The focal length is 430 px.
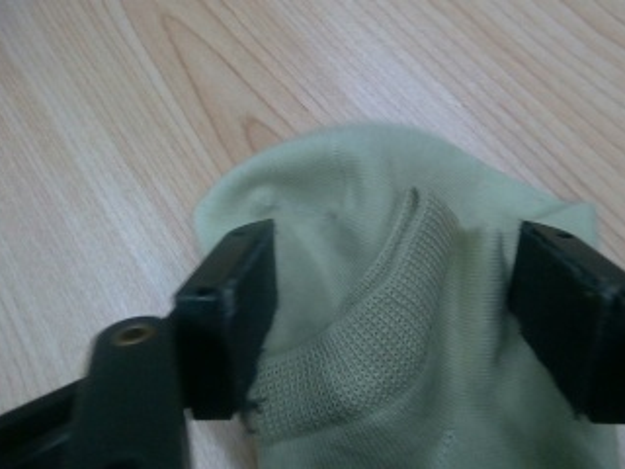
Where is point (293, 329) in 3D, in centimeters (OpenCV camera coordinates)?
(-0.4, 2.0, 8.9)

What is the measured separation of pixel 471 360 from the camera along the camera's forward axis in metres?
0.08

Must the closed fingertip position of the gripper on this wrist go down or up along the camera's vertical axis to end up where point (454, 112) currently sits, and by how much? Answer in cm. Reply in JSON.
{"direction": "up", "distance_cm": 4.3}

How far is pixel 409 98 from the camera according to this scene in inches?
4.96

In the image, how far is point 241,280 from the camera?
69 millimetres

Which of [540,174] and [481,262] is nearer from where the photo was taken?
[481,262]

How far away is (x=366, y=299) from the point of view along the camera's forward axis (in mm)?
82

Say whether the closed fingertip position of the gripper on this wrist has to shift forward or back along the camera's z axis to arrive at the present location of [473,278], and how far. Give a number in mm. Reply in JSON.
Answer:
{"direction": "back", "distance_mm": 26}

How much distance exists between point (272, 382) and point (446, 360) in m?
0.03

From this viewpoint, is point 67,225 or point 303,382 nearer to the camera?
point 303,382

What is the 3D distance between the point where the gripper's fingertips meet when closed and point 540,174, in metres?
0.05

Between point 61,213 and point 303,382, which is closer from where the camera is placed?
point 303,382

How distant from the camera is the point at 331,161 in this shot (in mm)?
96

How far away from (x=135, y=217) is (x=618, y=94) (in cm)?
14.6

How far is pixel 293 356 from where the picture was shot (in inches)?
3.37

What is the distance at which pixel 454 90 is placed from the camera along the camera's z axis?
126 millimetres

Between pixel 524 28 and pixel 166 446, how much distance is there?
0.15 metres

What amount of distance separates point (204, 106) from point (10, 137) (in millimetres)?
56

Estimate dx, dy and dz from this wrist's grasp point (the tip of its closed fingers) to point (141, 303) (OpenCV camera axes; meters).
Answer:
(-0.063, 0.011, 0.001)

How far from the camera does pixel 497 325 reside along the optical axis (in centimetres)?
8.2

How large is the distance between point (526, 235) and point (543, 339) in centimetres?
2.0

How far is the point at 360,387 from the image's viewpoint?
0.08 meters

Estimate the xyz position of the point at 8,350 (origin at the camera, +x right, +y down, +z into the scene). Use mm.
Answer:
(-74, 29, 111)

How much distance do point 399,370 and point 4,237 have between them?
0.359ft

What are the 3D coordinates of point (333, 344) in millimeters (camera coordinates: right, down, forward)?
(4, 21, 83)
